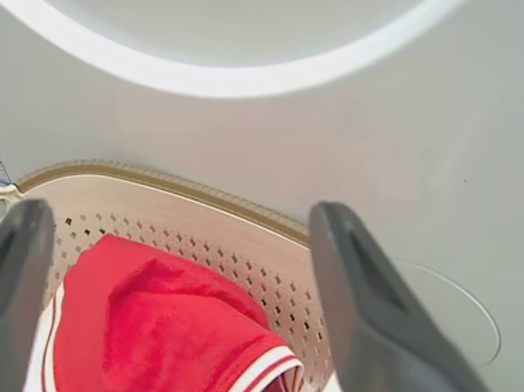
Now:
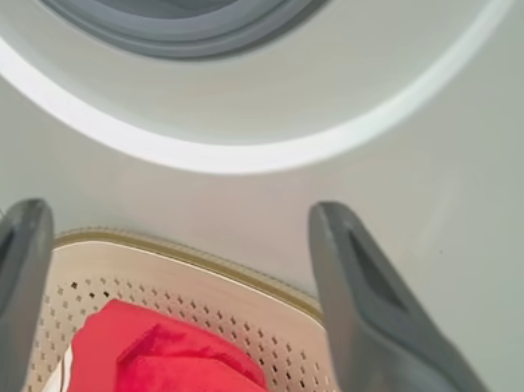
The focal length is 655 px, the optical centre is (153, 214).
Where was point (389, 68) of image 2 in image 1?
out of view
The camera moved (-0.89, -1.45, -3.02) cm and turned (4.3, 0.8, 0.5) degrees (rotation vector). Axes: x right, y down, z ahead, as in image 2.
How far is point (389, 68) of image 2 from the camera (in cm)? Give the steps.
Match in image 1: out of view, so can't triangulate
Depth ≈ 36.2 cm
